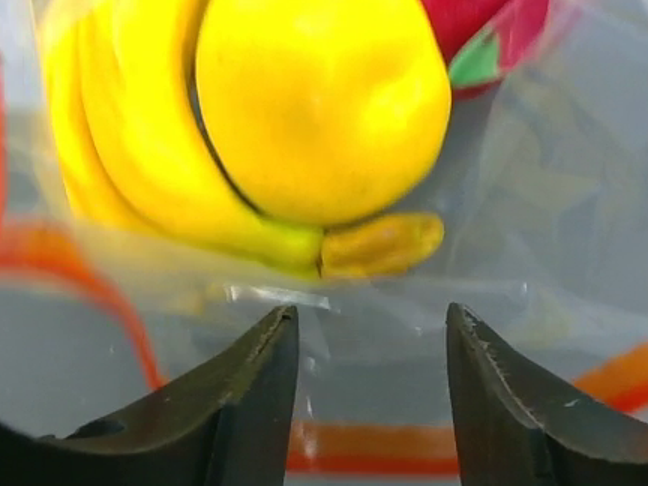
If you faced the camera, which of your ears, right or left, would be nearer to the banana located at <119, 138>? right
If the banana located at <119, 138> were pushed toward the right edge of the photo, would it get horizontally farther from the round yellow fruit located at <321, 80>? no
